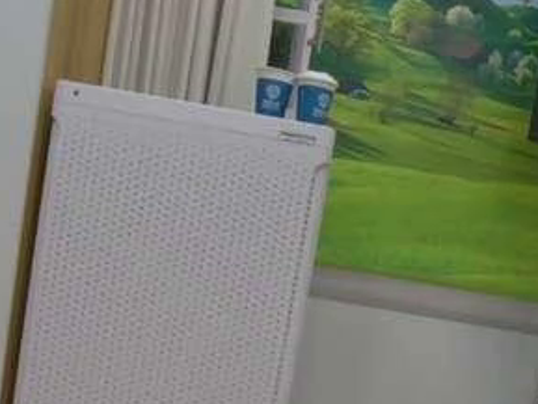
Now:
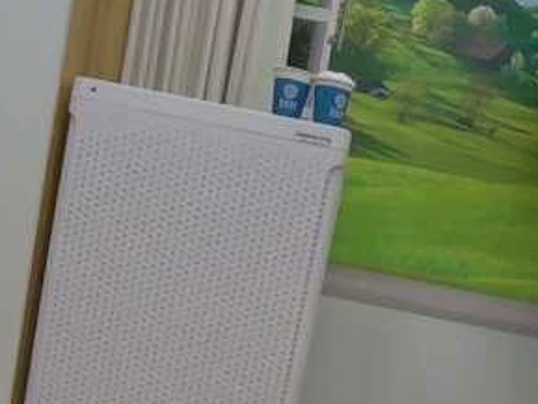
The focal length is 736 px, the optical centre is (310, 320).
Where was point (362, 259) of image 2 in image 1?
[347, 260]
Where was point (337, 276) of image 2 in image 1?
[324, 277]
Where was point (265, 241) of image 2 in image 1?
[252, 240]
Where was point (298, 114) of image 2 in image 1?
[282, 114]
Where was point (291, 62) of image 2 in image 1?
[272, 63]
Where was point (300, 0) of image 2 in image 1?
[279, 3]
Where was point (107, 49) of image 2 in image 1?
[87, 53]
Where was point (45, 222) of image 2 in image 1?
[30, 227]
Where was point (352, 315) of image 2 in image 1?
[339, 315]
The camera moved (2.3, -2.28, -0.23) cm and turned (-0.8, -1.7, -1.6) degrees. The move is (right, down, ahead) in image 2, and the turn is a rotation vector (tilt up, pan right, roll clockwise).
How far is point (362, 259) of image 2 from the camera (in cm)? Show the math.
Match in image 1: (347, 260)
Lens distortion: small
With the camera's turn undone = (347, 260) rotated by (0.8, 1.7, 1.6) degrees = (371, 251)
Disparity in x = 371 − 362 = 9 px, too small to triangulate
Depth by eye ≈ 193.8 cm
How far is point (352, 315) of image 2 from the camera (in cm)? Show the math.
Match in image 1: (339, 315)
Lens distortion: small
With the camera's turn undone = (339, 315) rotated by (0.8, 1.7, 1.6) degrees = (361, 306)
Disparity in x = 361 − 352 = 9 px, too small to triangulate
Depth by eye ≈ 195.6 cm
